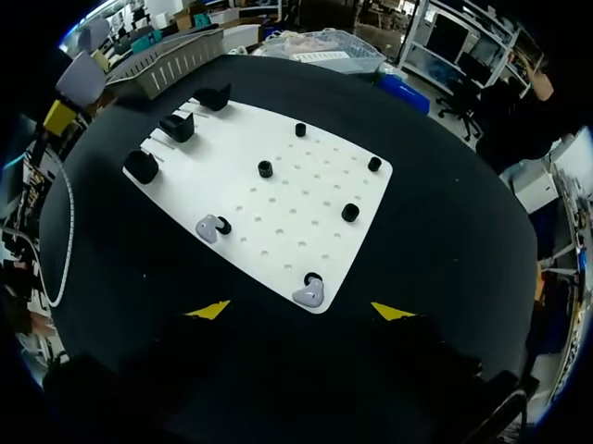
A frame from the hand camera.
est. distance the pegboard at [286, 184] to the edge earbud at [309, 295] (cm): 10
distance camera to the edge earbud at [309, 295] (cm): 10
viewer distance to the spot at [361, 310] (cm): 14
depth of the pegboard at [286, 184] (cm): 16
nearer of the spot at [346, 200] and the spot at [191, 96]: spot at [346, 200]
